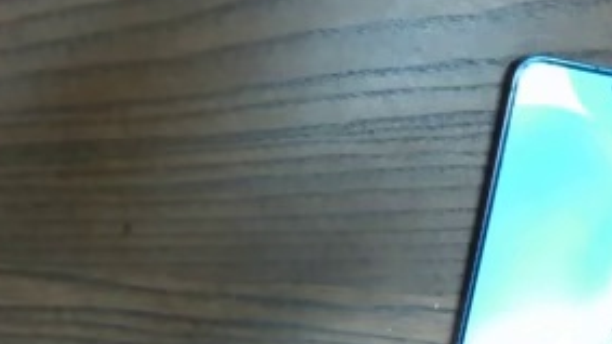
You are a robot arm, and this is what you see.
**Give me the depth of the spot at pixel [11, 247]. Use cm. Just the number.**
24.9

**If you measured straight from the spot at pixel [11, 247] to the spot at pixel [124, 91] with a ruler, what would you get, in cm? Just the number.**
6.6

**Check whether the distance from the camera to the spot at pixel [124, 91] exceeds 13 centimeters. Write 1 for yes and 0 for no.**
1

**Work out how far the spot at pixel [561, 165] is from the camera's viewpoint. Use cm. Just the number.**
24.3

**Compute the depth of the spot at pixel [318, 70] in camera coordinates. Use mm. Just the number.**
245

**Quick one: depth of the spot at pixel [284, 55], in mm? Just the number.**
244

